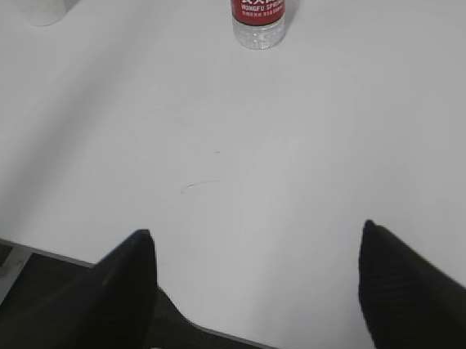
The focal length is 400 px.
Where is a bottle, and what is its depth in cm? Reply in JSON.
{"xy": [257, 14], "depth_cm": 45.8}
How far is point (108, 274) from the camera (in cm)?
9.0
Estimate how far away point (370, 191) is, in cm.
37.9
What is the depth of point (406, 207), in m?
0.369
